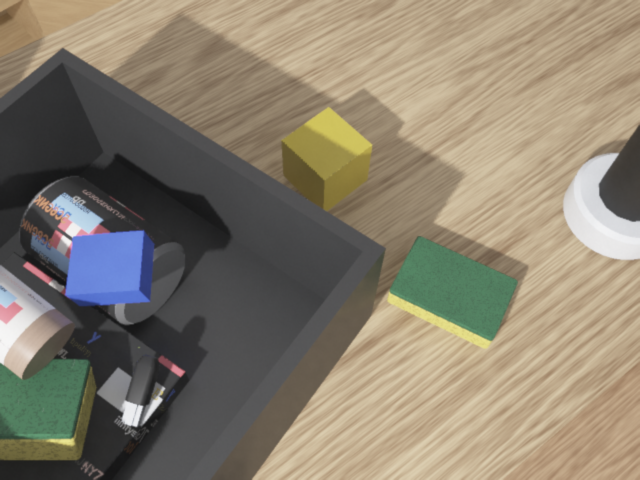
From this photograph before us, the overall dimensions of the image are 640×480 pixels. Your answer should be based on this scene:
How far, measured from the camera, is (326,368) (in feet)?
1.628

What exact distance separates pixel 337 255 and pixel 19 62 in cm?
41.9

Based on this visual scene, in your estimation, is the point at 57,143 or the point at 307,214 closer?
the point at 307,214

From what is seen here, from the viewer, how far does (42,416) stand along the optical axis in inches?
16.87

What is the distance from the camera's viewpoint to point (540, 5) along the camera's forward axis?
2.354 ft

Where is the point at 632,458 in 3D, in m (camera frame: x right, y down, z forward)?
(0.542, 0.379, 1.154)

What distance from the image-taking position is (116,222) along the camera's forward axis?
1.632ft

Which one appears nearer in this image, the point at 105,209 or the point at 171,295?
the point at 105,209

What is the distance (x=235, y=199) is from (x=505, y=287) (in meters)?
0.225

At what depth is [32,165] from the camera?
0.544 m

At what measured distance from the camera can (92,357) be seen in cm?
49.6

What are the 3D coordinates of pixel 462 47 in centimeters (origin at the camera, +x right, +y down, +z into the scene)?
(14.7, -19.9, 68.7)

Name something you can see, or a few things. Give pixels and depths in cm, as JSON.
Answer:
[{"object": "sponge", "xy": [452, 291], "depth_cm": 52.9}, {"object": "block", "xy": [110, 268], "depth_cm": 45.2}]

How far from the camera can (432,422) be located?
504mm

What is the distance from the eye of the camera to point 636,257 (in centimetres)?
56.5

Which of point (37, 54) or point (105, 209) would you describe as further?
point (37, 54)

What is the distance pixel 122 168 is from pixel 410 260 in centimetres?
27.4

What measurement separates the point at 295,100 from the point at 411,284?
0.756ft
